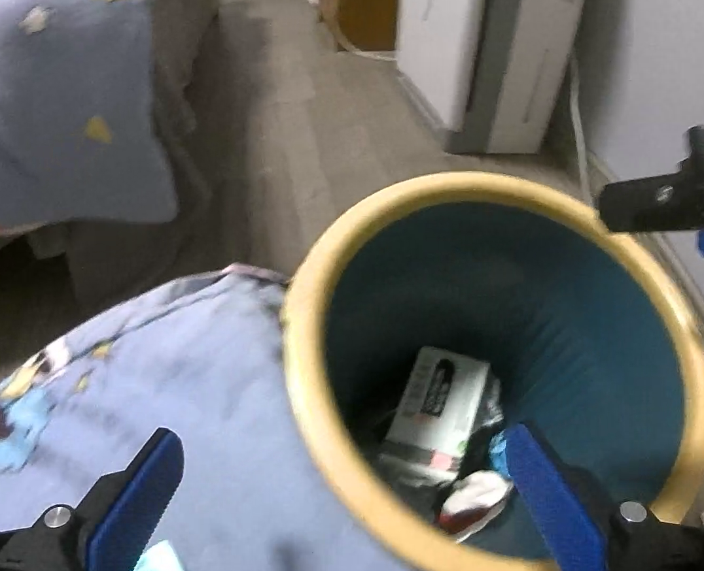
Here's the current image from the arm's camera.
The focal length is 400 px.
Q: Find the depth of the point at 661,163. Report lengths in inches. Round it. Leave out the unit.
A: 20
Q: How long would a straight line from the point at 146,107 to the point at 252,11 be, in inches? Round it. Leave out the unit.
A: 70
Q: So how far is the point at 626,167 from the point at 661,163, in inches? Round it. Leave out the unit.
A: 4
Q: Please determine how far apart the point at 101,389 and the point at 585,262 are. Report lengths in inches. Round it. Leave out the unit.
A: 13
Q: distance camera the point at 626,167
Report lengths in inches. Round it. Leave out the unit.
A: 23
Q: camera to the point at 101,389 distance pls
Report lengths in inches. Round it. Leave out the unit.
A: 7
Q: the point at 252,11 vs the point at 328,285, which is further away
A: point at 252,11
